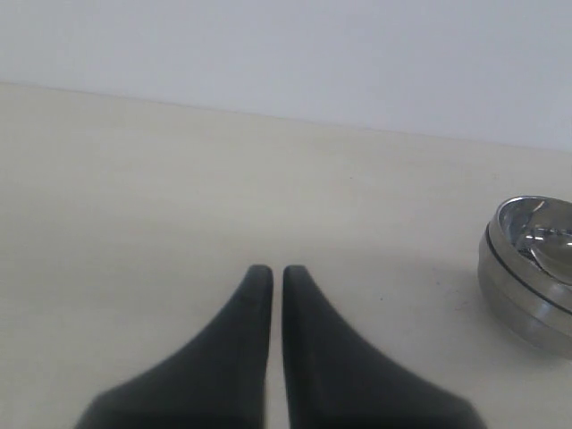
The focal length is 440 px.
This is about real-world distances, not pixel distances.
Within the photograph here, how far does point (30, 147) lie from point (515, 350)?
1.763 ft

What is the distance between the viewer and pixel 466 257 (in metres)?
0.44

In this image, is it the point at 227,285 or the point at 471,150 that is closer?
the point at 227,285

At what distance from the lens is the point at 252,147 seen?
1.940ft

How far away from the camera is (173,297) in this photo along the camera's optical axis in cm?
35.3

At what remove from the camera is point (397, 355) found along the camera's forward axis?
33.2 centimetres

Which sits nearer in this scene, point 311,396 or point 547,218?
point 311,396

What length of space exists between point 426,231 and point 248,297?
0.41 metres

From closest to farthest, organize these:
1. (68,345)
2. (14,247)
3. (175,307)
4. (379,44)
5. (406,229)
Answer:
(68,345)
(175,307)
(14,247)
(406,229)
(379,44)

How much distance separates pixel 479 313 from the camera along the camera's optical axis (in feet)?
1.25

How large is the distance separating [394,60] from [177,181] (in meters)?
0.36

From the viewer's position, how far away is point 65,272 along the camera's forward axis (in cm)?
36.2

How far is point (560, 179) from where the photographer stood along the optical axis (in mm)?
621

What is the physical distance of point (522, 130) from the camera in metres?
0.69

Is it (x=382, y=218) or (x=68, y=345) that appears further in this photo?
(x=382, y=218)

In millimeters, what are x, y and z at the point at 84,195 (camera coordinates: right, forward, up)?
(-205, 454, -1)

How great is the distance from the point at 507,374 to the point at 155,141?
1.505 feet

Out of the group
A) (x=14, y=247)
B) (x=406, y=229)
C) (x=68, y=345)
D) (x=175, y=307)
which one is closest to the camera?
(x=68, y=345)

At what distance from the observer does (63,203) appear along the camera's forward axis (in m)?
0.44

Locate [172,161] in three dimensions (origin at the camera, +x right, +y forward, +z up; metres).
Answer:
(-0.136, 0.533, 0.040)

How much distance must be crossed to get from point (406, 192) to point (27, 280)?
405mm

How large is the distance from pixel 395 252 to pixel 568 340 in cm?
16.3

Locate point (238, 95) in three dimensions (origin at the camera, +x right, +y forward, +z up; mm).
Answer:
(-70, 671, 152)
